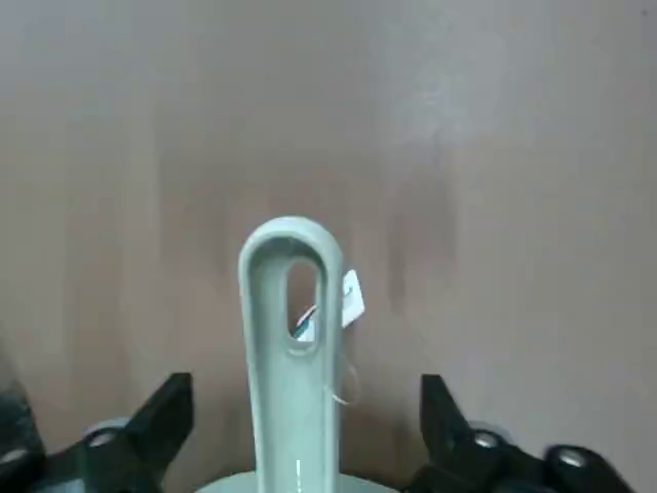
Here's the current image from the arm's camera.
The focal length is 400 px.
**Question:** Based on the wrist camera, what up or down move of the end effector aligns it with the dustpan?
**Answer:** 2 millimetres up

**Question:** Q: lateral offset of the dustpan from the end effector's fingertips.
**Answer:** 6 millimetres left

**Question:** How far does the camera sit from the dustpan?
**Answer:** Around 157 millimetres

